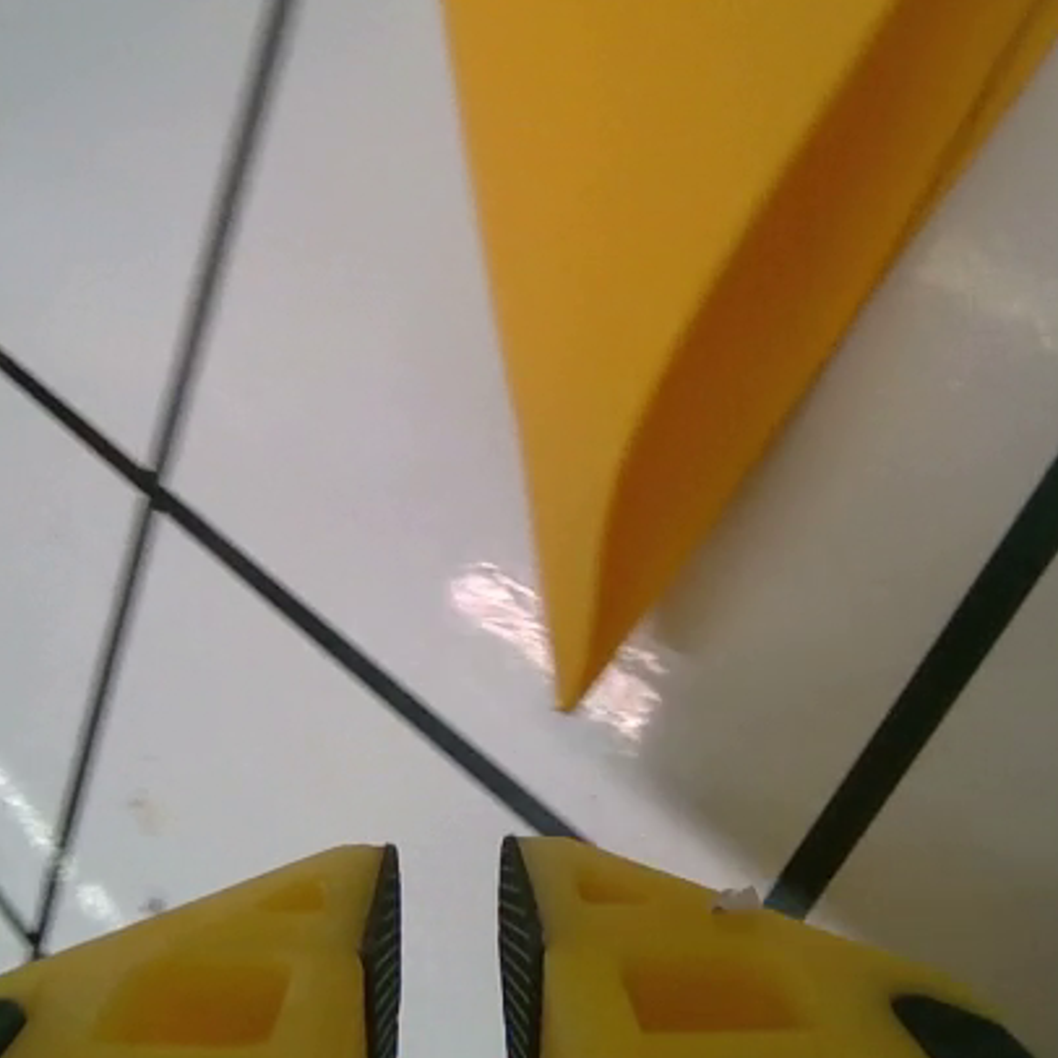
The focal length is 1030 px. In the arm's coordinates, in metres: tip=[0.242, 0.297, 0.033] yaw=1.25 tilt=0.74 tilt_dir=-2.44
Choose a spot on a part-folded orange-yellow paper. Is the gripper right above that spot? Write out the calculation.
Part-folded orange-yellow paper: at (728, 79)
Spot straight below the gripper: (587, 809)
Gap right in the picture ~ 0.018 m
Gap up in the picture ~ 0.071 m
Picture right, in the arm's axes = (cos(yaw), sin(yaw)) = (cos(1.25), sin(1.25)) = (0.315, 0.949)
Picture up, in the arm's axes = (-sin(yaw), cos(yaw)) = (-0.949, 0.315)
Move = gap right * picture right + gap up * picture up = 0.018 * (0.315, 0.949) + 0.071 * (-0.949, 0.315) = (-0.062, 0.039) m
New position = tip + move = (0.242, 0.297) + (-0.062, 0.039) = (0.180, 0.336) m
Length of the move = sqrt((-0.062)**2 + 0.039**2) = 0.073 m
Lined up (within 0.02 m)? 0.073 >= 0.02, so no
